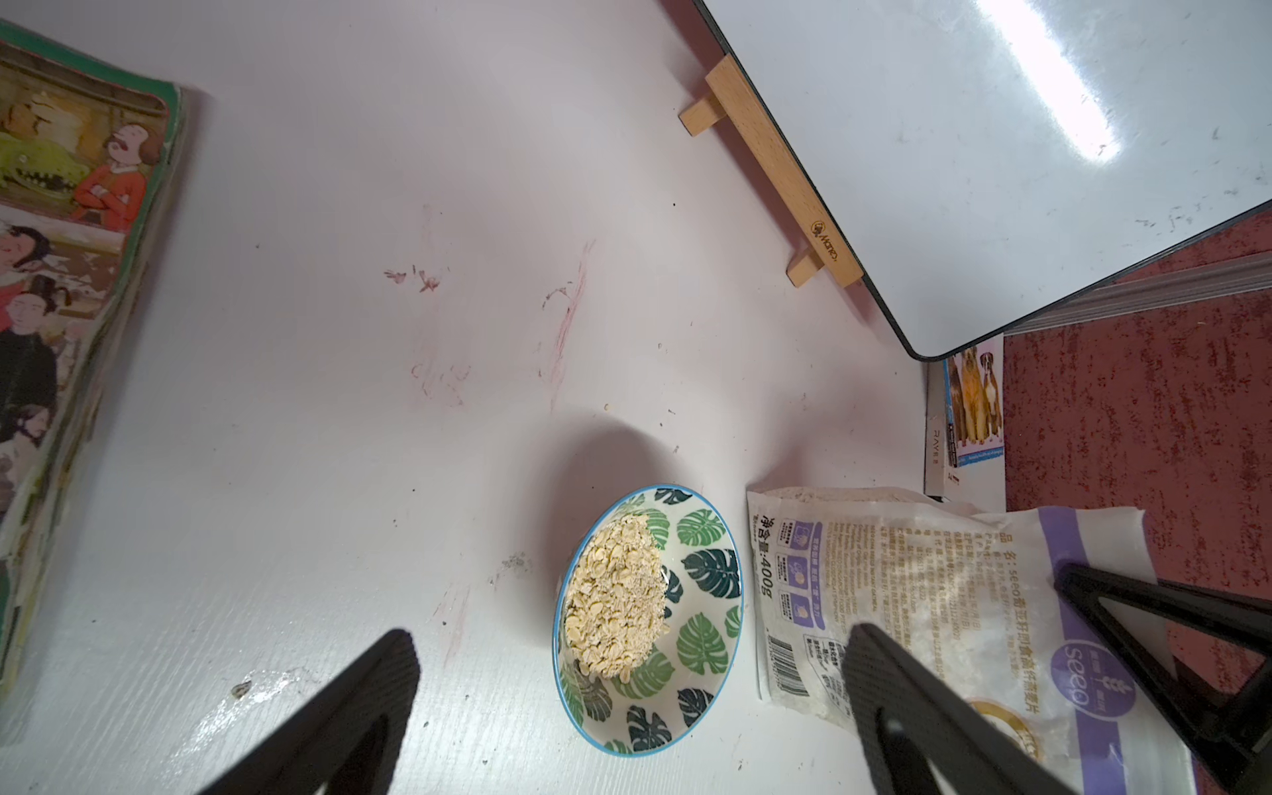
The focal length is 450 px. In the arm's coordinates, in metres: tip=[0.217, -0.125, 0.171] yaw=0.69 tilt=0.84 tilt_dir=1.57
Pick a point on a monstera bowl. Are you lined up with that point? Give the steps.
Monstera bowl: pixel (638, 716)
Going straight down, the gripper lands at: (446, 541)
Offset right in the picture ≈ 0.089 m
Offset up in the picture ≈ -0.087 m
Picture right, in the arm's axes = (cos(yaw), sin(yaw)) = (cos(0.69), sin(0.69)) = (0.771, 0.637)
Picture up, in the arm's axes = (-sin(yaw), cos(yaw)) = (-0.637, 0.771)
Move = offset right * picture right + offset up * picture up = 0.089 * (0.771, 0.637) + (-0.087) * (-0.637, 0.771) = (0.124, -0.010) m
Target = tip + move = (0.217, -0.125) + (0.124, -0.010) = (0.341, -0.135) m
Length of the move = sqrt(0.124^2 + (-0.010)^2) = 0.124 m
Lined up (within 0.02 m)? 0.124 >= 0.02, so no
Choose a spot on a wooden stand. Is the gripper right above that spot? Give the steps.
Wooden stand: pixel (731, 101)
Going straight down, the gripper lands at: (446, 541)
Offset right in the picture ≈ 0.163 m
Offset up in the picture ≈ 0.270 m
Picture right, in the arm's axes = (cos(yaw), sin(yaw)) = (cos(0.69), sin(0.69)) = (0.771, 0.637)
Picture up, in the arm's axes = (-sin(yaw), cos(yaw)) = (-0.637, 0.771)
Move = offset right * picture right + offset up * picture up = 0.163 * (0.771, 0.637) + 0.270 * (-0.637, 0.771) = (-0.046, 0.312) m
Target = tip + move = (0.217, -0.125) + (-0.046, 0.312) = (0.171, 0.187) m
Length of the move = sqrt((-0.046)^2 + 0.312^2) = 0.315 m
Lined up (within 0.02 m)? 0.315 >= 0.02, so no
